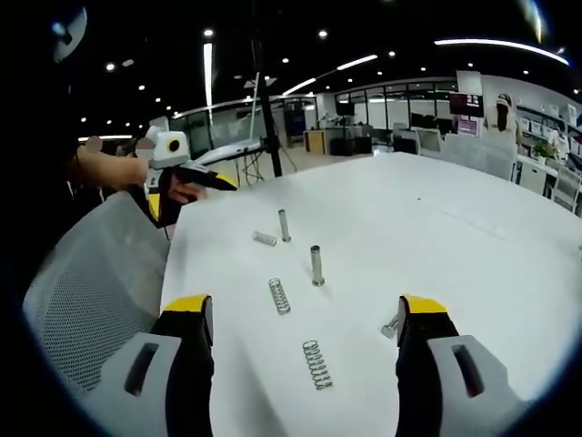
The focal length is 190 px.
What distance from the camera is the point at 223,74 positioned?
3.64 m

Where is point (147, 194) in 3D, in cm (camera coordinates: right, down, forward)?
(-27.2, -3.7, 26.8)

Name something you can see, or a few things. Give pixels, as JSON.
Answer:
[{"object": "mesh chair", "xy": [91, 291]}]

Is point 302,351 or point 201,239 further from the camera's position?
point 201,239

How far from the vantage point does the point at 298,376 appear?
133mm

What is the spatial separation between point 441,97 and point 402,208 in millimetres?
5599

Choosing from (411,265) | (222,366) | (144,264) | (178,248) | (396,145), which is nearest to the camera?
(222,366)

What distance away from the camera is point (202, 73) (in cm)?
327.0

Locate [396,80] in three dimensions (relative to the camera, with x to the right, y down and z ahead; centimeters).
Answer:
(284.5, -389.6, 404.0)

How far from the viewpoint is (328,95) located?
17.331ft

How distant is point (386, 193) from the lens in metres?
0.49

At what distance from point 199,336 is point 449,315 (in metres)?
0.25

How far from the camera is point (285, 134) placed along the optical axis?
5576 mm

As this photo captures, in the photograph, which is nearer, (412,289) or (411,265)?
(412,289)

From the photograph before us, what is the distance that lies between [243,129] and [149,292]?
18.775 feet

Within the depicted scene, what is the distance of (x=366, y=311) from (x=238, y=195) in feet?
1.86

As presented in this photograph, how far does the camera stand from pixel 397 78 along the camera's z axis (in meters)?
3.98

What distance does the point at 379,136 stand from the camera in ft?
16.37
